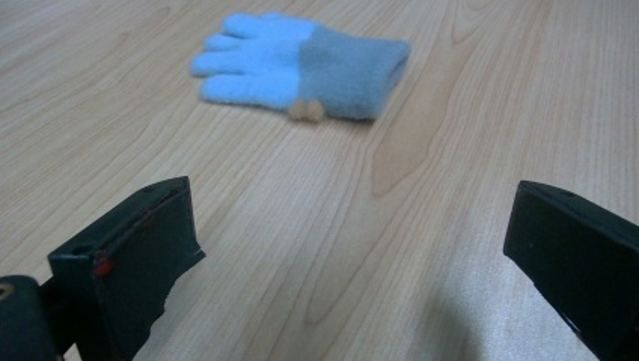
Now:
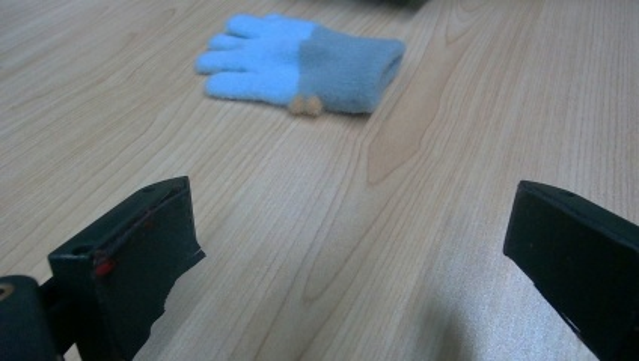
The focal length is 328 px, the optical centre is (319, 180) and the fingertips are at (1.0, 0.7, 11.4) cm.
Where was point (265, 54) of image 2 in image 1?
[264, 56]
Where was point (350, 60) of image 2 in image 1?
[353, 63]
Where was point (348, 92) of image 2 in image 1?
[352, 97]
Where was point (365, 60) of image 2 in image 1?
[369, 63]
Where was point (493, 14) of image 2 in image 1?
[501, 12]
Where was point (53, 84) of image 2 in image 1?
[41, 88]
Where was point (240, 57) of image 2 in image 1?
[237, 59]
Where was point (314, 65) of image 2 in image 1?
[315, 67]
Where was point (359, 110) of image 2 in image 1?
[362, 116]
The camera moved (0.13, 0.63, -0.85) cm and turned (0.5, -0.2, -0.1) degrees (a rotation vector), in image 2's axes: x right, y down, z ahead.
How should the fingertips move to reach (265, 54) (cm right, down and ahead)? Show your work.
Same point in image 1: (264, 56)
Lens distortion: small
Without the rotation = (264, 56) rotated by (-0.5, 0.2, 0.1) degrees = (266, 59)
Disparity in y = 59 - 54 = 5 px, too small to triangulate
Estimated depth ~ 20.0 cm
Right of the camera = (x - centre x) * depth / focal length = (265 - 319) * 20.0 / 328 = -3.3 cm
Down from the camera = (y - centre y) * depth / focal length = (54 - 180) * 20.0 / 328 = -7.7 cm
Offset = (right, down, depth) - fingertips = (-3.3, -7.7, 20.0) - (1.0, 0.7, 11.4) = (-4.3, -8.4, 8.6) cm
Would the fingertips close on that exact spot? no
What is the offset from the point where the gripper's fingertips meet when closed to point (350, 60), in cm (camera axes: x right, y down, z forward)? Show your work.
Same point in image 1: (353, 63)
Lens distortion: small
Without the rotation = (353, 63) rotated by (-0.5, 0.2, 0.1) degrees = (354, 66)
Disparity in y = 66 - 60 = 6 px, too small to triangulate
Estimated depth ~ 18.1 cm
Right of the camera = (x - centre x) * depth / focal length = (350 - 319) * 18.1 / 328 = 1.7 cm
Down from the camera = (y - centre y) * depth / focal length = (60 - 180) * 18.1 / 328 = -6.6 cm
Offset = (right, down, depth) - fingertips = (1.7, -6.6, 18.1) - (1.0, 0.7, 11.4) = (0.7, -7.3, 6.7) cm
Would the fingertips close on that exact spot? no
